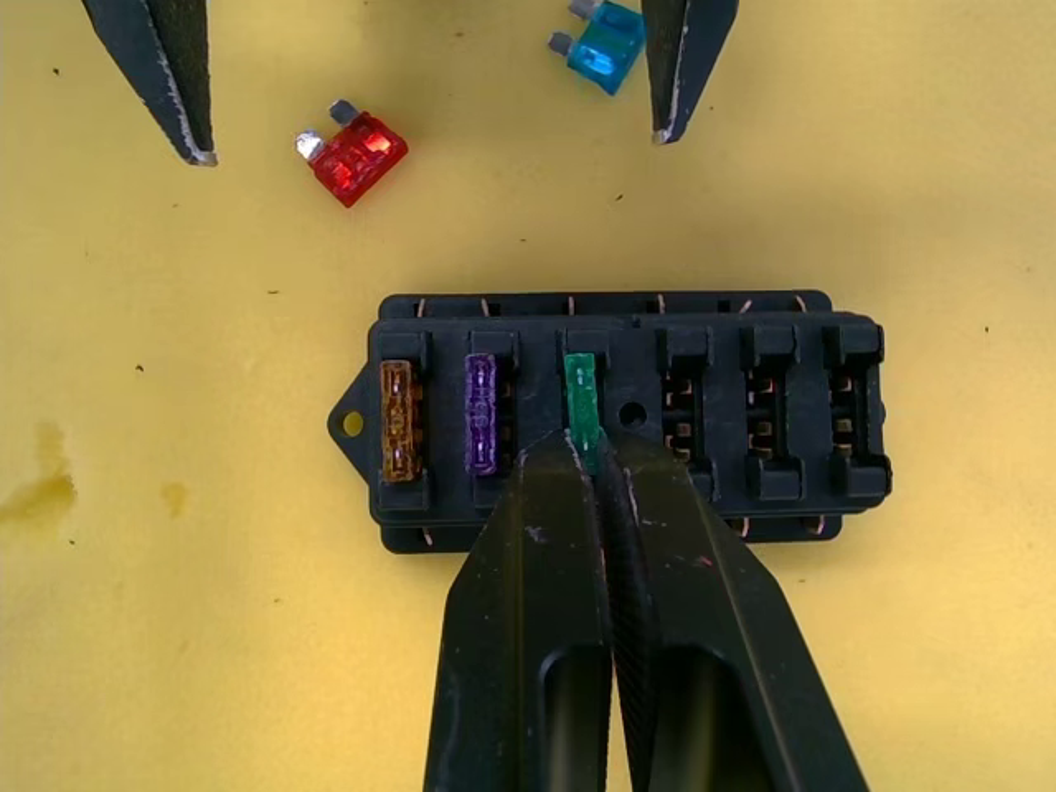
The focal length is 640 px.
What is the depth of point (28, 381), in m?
0.131
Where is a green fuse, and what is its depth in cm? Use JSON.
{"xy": [581, 388], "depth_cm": 11.1}
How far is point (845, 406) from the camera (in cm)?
12.4
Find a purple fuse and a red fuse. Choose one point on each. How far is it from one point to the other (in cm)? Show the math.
Purple fuse: pixel (482, 433), depth ≈ 11.3 cm
Red fuse: pixel (365, 149), depth ≈ 13.5 cm
Offset across the image ≈ 6.5 cm
Depth offset = 13.5 - 11.3 = 2.2 cm
Straight-line distance = √(offset across the image² + depth offset²) = √(6.5² + 2.2²) = 6.9 cm
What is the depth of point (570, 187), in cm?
14.5
